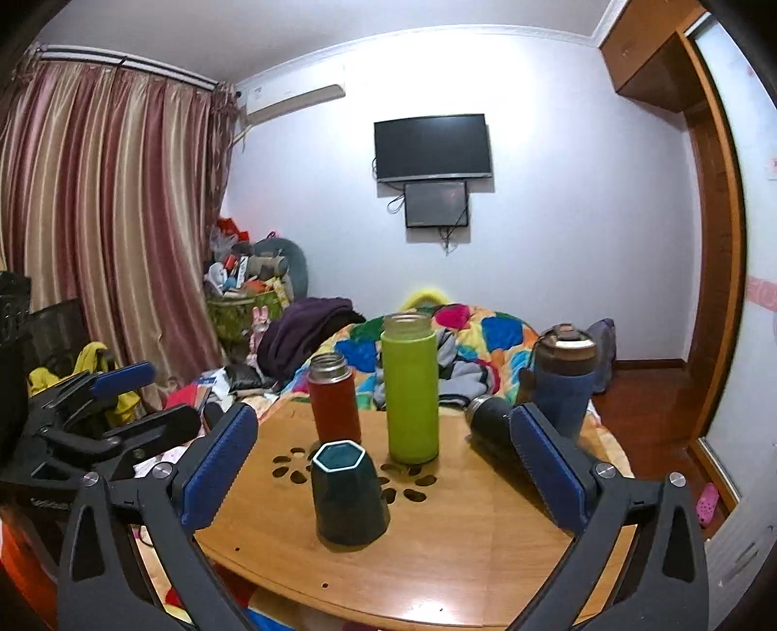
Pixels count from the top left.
Prompt: If the blue tumbler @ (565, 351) were dragged vertically to the bottom of the photo, would the bottom-right quarter contain it?
Response: yes

Prompt: Working right-to-left across the frame, which of the blue tumbler and the tall green bottle @ (408, 342) gets handled last, the tall green bottle @ (408, 342) or the blue tumbler?
Response: the tall green bottle

